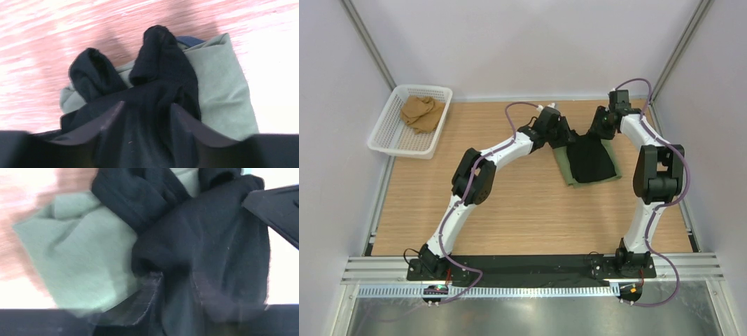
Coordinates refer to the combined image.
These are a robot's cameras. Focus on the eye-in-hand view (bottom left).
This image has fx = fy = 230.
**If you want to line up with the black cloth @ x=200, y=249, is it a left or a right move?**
right

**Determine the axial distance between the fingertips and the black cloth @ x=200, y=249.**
21mm

